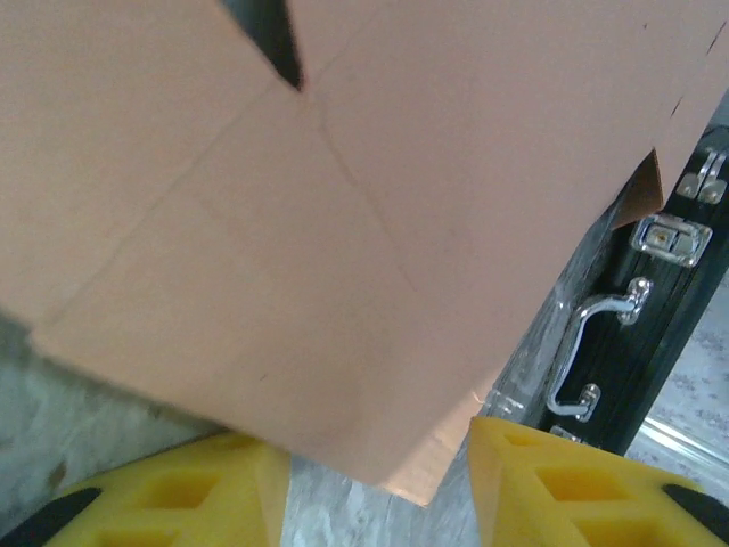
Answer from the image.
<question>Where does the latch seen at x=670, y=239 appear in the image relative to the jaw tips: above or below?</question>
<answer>above</answer>
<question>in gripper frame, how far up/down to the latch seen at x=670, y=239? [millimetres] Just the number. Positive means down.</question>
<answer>28</answer>
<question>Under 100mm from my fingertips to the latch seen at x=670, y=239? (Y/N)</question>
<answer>N</answer>
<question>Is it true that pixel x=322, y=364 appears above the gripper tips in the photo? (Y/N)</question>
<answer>Y</answer>
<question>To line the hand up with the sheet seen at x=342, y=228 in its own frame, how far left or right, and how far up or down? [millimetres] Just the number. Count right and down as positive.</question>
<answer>[-6, -44]</answer>
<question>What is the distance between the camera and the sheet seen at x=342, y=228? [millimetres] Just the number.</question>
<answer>80</answer>
